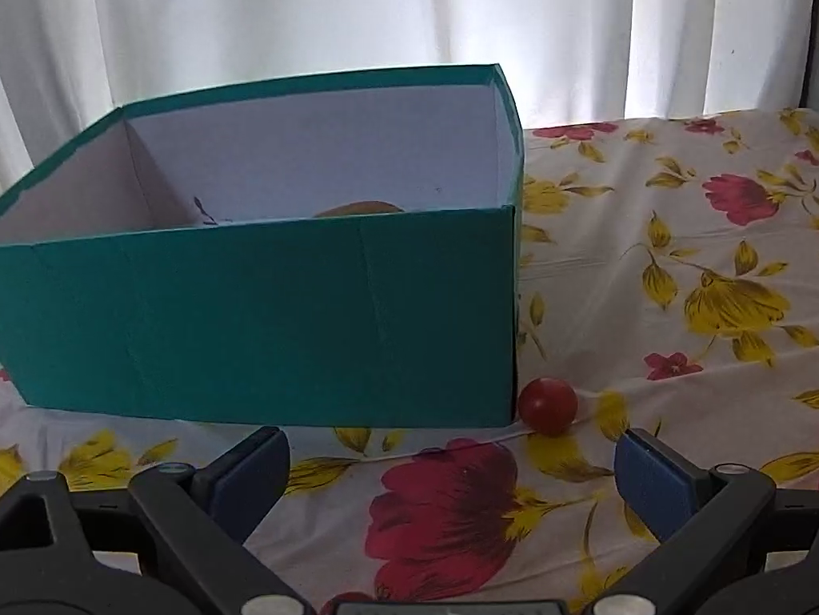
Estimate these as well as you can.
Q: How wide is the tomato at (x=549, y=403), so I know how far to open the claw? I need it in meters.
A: 0.026 m
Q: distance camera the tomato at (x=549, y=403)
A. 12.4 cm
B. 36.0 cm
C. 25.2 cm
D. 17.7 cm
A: C. 25.2 cm
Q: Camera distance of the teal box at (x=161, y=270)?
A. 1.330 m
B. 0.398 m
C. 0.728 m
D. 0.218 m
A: D. 0.218 m
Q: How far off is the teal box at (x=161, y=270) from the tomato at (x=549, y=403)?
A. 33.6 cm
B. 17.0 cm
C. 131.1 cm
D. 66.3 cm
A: B. 17.0 cm
